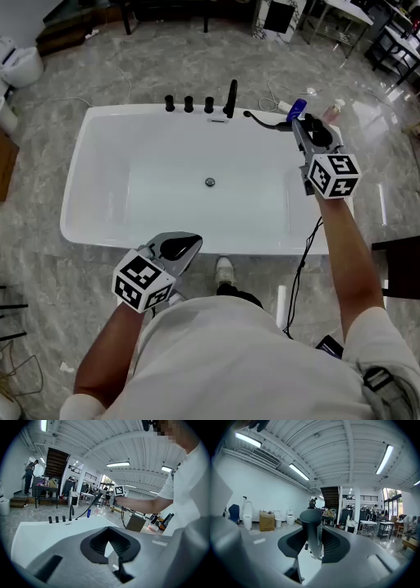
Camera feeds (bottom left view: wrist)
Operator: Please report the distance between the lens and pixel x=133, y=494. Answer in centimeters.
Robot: 474.9cm.
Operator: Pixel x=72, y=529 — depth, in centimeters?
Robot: 55.5cm.
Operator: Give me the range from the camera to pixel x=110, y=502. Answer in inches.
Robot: 15.1in.
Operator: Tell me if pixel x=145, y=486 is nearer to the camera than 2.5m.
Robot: No.
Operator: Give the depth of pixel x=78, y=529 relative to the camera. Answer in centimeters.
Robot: 60.4cm.
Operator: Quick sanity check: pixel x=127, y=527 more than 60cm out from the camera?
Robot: Yes.
